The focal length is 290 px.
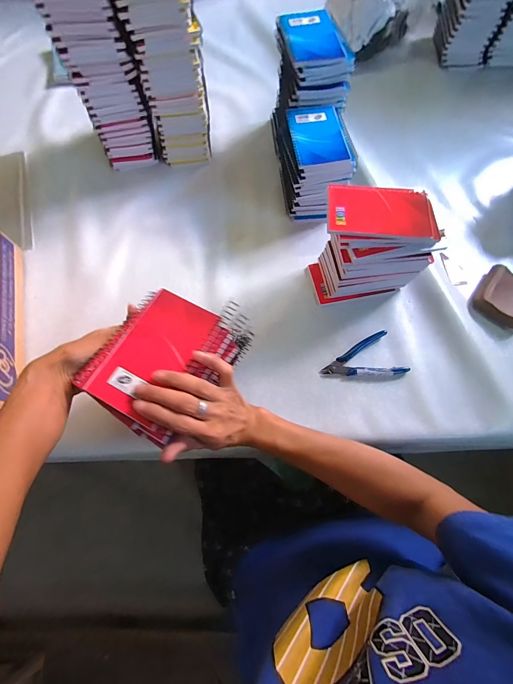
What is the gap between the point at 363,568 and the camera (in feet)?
1.05

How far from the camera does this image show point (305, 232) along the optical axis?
0.54m

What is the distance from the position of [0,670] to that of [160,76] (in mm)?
1497

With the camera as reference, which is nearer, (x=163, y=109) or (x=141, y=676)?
(x=163, y=109)

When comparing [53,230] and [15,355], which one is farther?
[53,230]

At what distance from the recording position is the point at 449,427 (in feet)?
1.35

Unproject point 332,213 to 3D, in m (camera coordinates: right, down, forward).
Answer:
(0.098, -0.167, 0.377)

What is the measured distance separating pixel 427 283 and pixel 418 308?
0.159 feet

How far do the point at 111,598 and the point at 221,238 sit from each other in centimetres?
133.0

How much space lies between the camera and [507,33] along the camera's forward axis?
657 mm

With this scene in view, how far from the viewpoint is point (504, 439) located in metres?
0.41

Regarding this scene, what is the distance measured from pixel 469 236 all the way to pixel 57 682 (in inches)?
63.66

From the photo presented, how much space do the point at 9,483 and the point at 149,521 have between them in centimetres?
120.8

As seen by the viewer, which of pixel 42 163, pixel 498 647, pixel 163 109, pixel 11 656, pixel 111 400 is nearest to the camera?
pixel 498 647

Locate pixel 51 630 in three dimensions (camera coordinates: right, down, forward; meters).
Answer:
(-0.651, 0.918, 0.926)

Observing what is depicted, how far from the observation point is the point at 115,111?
510 mm

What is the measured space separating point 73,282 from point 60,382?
0.27 metres

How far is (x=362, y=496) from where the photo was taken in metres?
0.33

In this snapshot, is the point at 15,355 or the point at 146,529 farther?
the point at 146,529

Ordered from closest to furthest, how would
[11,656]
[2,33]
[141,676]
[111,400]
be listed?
[111,400], [2,33], [11,656], [141,676]

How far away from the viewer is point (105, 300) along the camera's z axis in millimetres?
483

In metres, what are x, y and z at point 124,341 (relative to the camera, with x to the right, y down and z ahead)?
(-0.138, 0.000, 0.305)

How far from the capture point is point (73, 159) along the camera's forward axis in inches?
23.85
